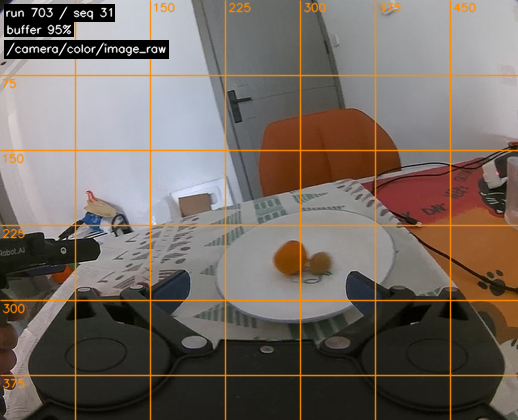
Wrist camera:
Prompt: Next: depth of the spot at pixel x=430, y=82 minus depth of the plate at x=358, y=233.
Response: Around 365 millimeters deeper.

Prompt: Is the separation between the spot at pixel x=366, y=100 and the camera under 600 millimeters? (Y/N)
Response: N

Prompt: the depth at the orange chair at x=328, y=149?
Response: I'd estimate 791 millimeters.

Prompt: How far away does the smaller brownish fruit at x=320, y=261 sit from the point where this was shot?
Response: Looks like 277 millimeters.

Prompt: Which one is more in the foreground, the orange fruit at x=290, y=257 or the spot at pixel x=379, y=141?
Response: Should be the orange fruit at x=290, y=257.

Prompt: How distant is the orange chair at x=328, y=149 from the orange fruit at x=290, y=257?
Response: Straight line: 613 millimeters.

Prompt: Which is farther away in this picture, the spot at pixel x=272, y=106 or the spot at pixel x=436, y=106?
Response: The spot at pixel x=272, y=106 lies farther out.

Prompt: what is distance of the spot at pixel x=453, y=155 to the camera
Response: Approximately 677 millimeters.

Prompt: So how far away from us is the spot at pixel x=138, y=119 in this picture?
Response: About 1576 millimeters from the camera.

